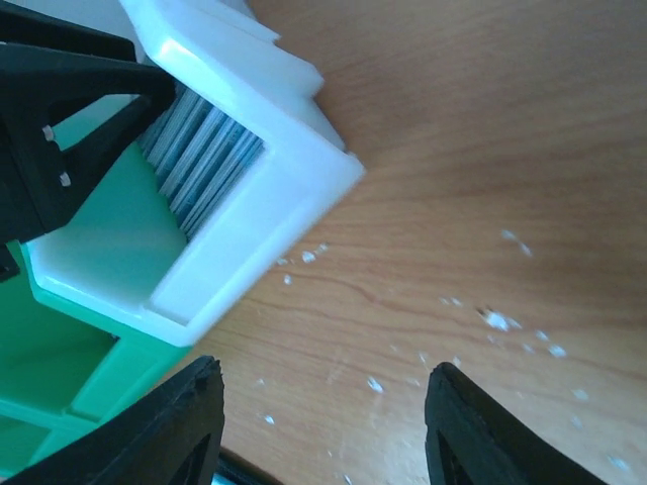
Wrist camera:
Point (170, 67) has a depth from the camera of ten centimetres.
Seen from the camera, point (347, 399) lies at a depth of sixteen centimetres.
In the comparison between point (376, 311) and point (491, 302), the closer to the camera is point (491, 302).
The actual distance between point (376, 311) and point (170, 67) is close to eleven centimetres.
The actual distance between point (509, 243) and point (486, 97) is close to five centimetres.
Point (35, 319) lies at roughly twenty-four centimetres from the camera.
